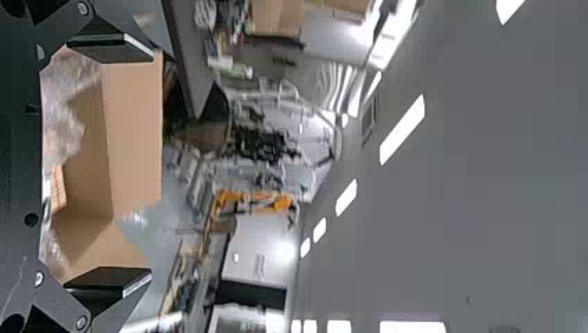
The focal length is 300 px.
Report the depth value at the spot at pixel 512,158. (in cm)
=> Approximately 211.4 cm.
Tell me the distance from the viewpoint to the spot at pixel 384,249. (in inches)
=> Approximately 157.2 in.
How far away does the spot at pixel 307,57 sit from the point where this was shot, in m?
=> Approximately 4.443 m.
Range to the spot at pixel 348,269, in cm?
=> Approximately 529.6 cm.
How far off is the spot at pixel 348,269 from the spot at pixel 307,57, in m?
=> Approximately 3.636 m.
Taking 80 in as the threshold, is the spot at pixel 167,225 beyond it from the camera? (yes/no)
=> Yes.
